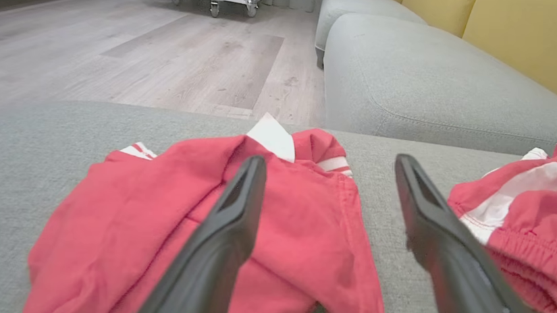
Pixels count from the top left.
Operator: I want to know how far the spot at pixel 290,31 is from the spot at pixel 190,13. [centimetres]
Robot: 73.3 centimeters
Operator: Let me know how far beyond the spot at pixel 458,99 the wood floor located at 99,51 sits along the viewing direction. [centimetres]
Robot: 97.4 centimeters
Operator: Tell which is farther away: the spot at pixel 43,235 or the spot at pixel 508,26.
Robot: the spot at pixel 508,26
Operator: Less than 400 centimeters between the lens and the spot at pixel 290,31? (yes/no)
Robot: yes
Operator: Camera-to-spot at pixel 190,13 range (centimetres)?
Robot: 243.2 centimeters
